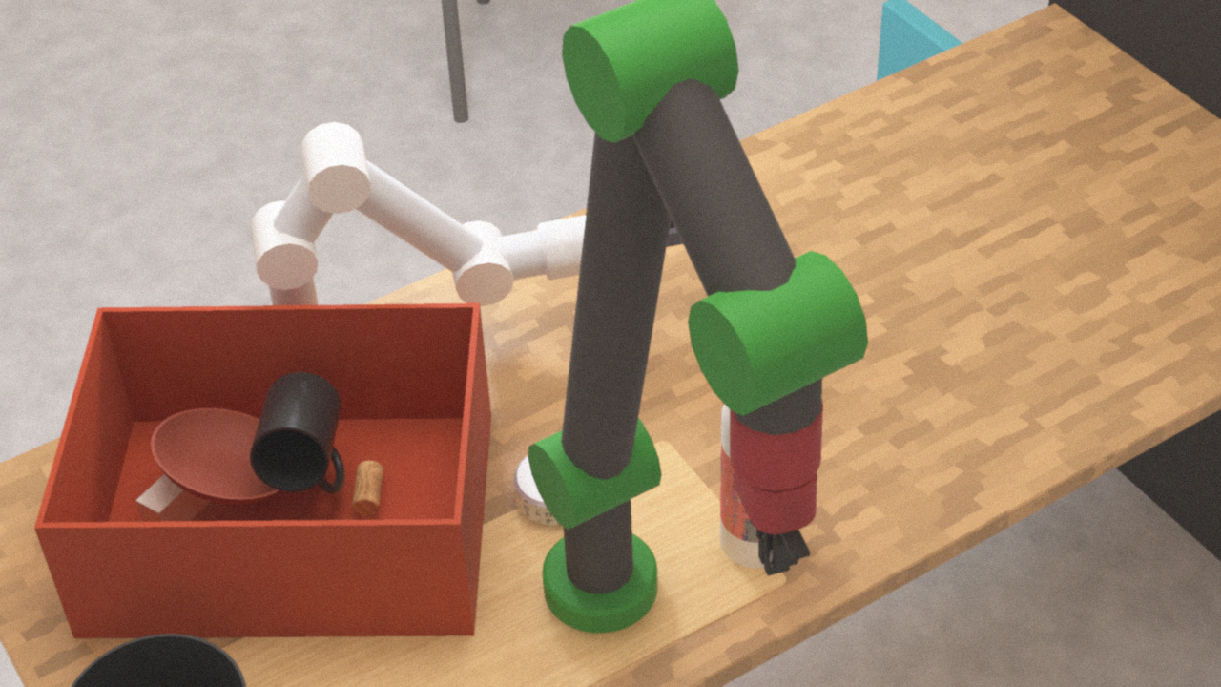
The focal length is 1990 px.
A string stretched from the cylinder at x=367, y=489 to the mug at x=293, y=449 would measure 0.1 meters.
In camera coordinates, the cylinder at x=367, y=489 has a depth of 2.1 meters.
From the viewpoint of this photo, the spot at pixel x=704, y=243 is 1.4 meters away.
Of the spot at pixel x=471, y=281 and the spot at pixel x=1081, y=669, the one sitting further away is the spot at pixel x=1081, y=669.
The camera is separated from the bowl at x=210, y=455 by 2.1 meters.
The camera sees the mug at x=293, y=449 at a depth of 2.1 meters.
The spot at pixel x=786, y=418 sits 1.4 meters from the camera.
